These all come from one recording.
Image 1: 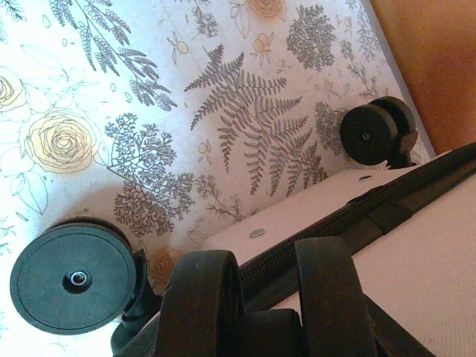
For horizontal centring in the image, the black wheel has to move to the left.
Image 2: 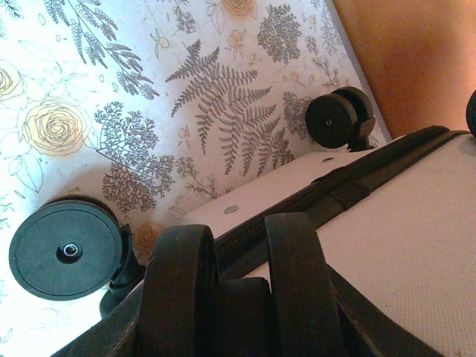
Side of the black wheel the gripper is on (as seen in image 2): left
